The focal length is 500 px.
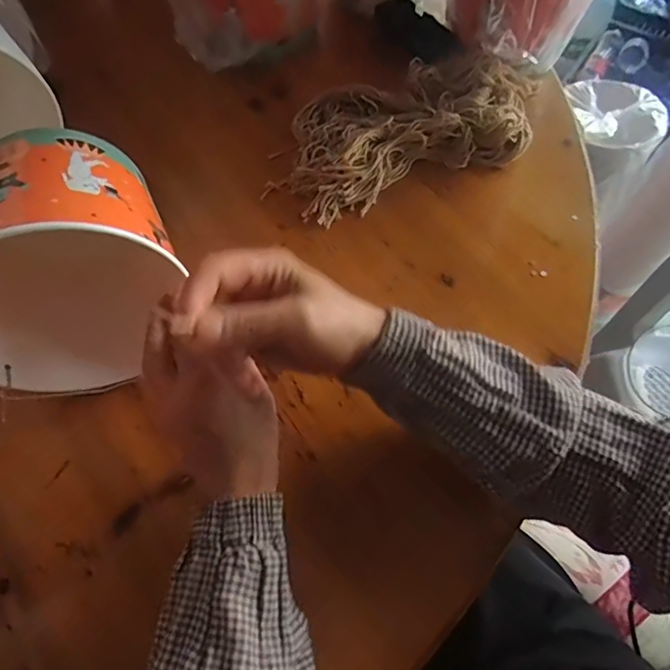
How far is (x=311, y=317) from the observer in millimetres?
271

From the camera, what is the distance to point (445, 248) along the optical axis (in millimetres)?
464

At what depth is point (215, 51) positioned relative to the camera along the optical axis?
1.850ft

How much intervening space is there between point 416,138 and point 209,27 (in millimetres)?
284

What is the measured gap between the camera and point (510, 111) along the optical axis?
19.30 inches

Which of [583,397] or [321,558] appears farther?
[321,558]

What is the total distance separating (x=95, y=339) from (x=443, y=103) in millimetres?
421

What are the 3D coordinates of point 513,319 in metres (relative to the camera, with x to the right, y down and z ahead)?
(0.154, -0.013, 0.429)

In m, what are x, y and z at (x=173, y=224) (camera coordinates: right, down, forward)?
(-0.154, -0.106, 0.473)

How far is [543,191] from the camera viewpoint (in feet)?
1.62

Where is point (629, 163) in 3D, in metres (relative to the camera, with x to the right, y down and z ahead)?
(0.454, -0.266, 0.759)

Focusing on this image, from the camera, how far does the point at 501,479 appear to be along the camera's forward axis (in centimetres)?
31.6

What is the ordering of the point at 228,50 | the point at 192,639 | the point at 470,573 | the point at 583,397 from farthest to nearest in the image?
1. the point at 228,50
2. the point at 470,573
3. the point at 583,397
4. the point at 192,639

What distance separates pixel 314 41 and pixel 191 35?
0.503 feet

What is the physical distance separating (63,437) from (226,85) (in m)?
0.42

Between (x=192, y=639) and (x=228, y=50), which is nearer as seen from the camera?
(x=192, y=639)

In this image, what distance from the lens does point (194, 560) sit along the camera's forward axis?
0.30 m

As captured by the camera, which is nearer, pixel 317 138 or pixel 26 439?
pixel 26 439

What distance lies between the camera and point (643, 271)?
3.649ft

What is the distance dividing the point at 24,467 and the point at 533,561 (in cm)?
49.1

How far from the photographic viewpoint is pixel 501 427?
30.8cm

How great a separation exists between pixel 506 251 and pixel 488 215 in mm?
43

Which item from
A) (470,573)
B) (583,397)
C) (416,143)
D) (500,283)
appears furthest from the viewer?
(416,143)
